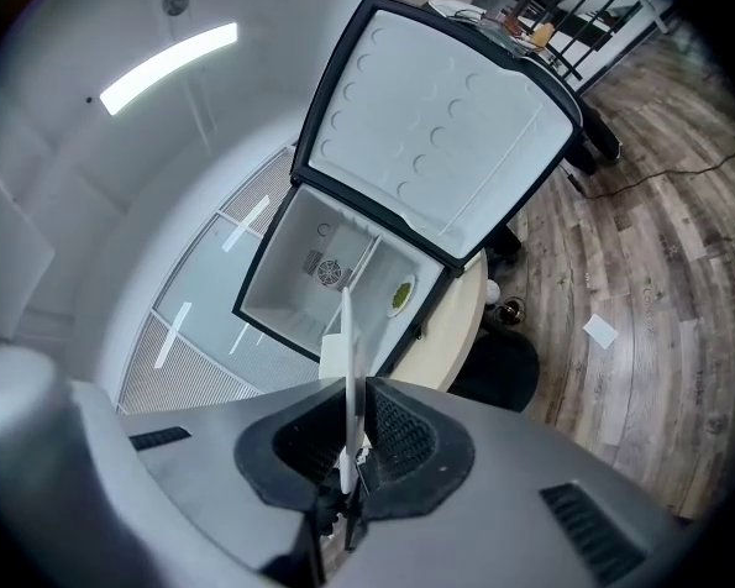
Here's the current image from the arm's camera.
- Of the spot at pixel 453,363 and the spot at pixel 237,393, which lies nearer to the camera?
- the spot at pixel 453,363
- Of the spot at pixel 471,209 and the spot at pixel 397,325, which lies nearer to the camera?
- the spot at pixel 471,209
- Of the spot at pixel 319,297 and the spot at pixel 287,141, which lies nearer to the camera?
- the spot at pixel 319,297
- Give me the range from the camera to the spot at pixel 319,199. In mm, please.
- 430 mm
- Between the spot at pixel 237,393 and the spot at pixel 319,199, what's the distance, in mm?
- 1588 mm
